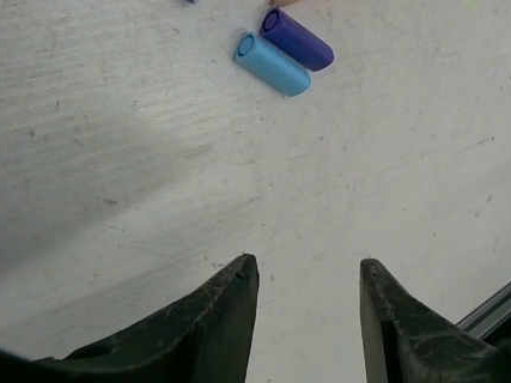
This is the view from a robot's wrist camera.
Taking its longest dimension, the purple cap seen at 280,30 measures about 1.3 inches.
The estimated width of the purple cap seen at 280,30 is 0.5 inches.
